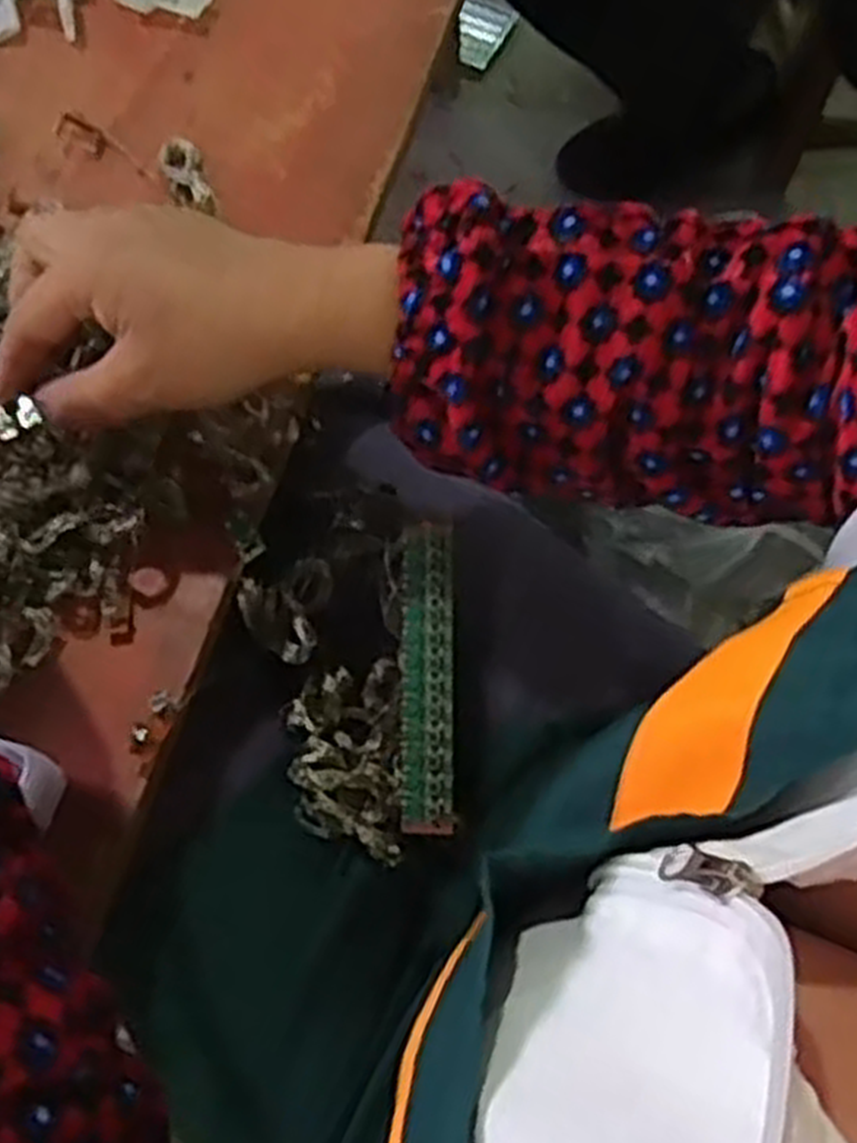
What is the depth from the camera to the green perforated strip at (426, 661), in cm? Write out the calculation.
Edges: (424, 521), (428, 838)
Actual size across the line of sight ≈ 13.1 cm
Size in the image = √((428 − 424)² + (838 − 521)²) = 317 px
Focal length ≈ 1080 px
Distance from the camera = focal length × actual size / size in the image = 1080 × 13.1 / 317 = 44.6 cm
